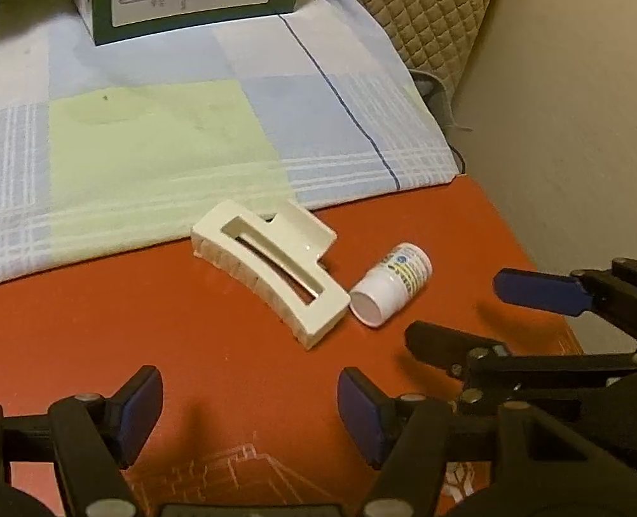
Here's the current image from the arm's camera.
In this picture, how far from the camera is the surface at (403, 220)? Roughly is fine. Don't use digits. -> Thirty-one centimetres
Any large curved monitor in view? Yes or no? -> No
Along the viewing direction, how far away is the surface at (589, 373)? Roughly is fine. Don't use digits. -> Fourteen centimetres
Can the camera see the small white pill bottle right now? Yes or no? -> Yes
